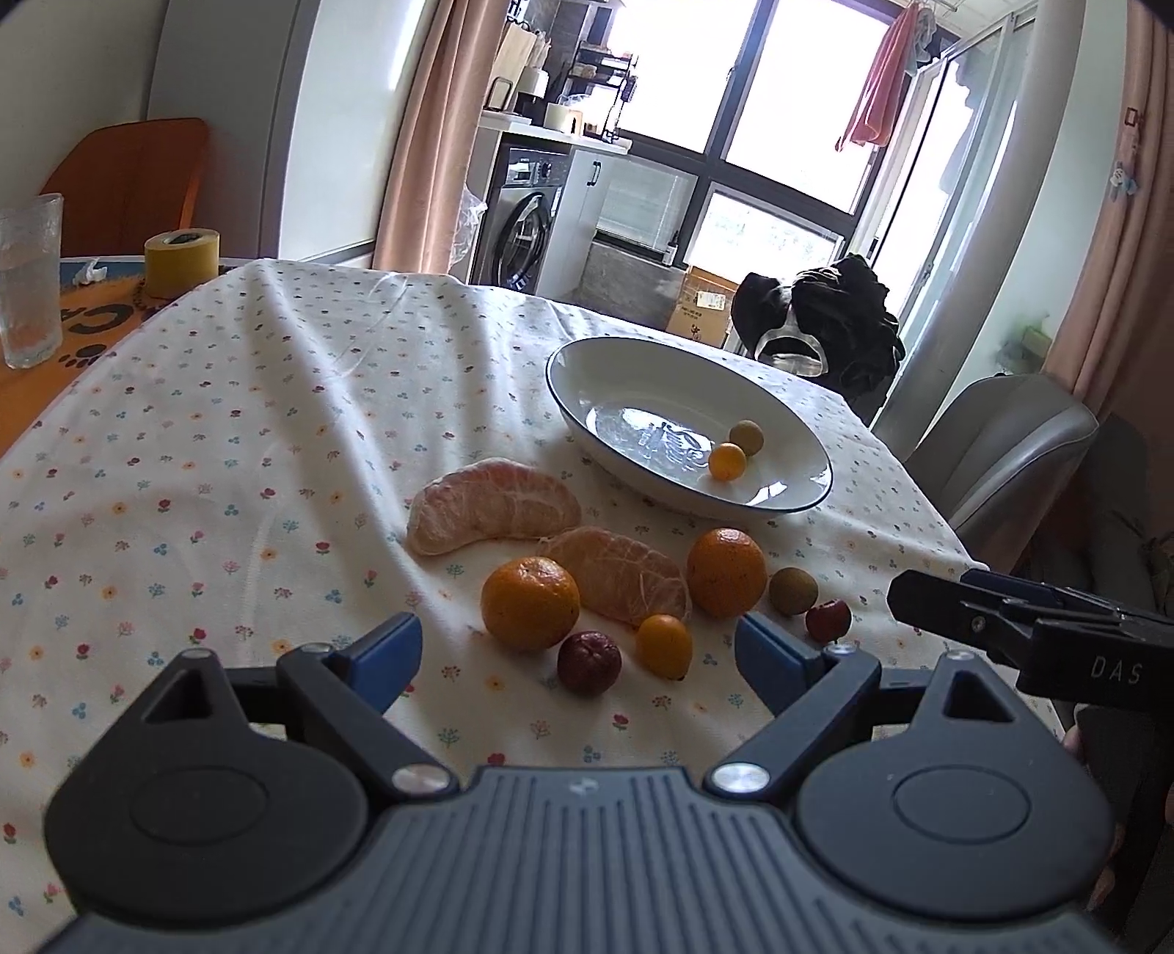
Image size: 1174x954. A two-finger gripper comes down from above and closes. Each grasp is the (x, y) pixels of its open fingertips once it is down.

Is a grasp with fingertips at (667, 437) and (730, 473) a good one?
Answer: No

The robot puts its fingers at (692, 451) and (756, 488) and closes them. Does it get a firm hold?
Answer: Yes

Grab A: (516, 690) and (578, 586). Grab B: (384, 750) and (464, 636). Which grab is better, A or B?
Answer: A

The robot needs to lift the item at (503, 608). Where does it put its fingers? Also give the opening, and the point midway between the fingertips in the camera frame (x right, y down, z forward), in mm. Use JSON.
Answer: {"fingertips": [[506, 697], [580, 580]], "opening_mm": 74, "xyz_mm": [-14, 59, 219]}

